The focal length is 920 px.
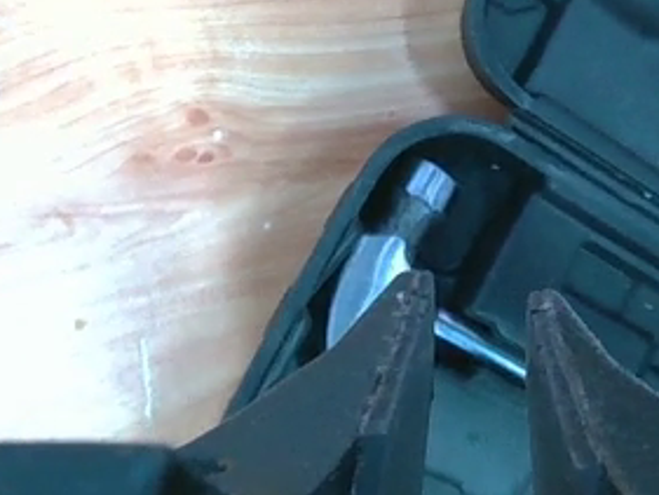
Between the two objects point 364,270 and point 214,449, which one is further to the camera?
point 364,270

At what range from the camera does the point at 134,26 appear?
0.259m

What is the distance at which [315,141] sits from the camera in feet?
0.876

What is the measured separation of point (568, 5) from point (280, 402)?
0.201 m

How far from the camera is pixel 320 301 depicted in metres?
0.245

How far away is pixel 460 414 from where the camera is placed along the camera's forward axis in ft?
0.814

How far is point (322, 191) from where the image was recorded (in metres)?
0.268

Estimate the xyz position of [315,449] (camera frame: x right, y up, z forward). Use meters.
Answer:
(-0.001, -0.017, 0.082)

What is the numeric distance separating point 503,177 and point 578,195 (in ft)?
0.070

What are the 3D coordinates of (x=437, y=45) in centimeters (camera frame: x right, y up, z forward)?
(3.2, 6.1, 27.1)

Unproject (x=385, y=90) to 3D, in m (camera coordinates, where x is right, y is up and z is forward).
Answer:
(0.017, 0.046, 0.269)

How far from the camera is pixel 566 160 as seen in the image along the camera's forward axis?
24.6cm

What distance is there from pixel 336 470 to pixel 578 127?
19.1cm

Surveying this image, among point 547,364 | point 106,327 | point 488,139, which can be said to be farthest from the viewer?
point 106,327

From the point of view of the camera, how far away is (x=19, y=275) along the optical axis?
0.847 ft

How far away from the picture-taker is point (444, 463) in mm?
248

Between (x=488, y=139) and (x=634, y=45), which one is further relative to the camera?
(x=634, y=45)

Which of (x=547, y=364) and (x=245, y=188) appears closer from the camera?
(x=547, y=364)

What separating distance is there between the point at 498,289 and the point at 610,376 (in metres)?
0.150

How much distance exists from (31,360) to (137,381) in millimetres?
27

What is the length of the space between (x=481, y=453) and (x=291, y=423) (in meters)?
0.171

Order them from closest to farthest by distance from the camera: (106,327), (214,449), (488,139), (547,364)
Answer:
1. (214,449)
2. (547,364)
3. (488,139)
4. (106,327)

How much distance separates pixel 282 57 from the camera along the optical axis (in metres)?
0.265
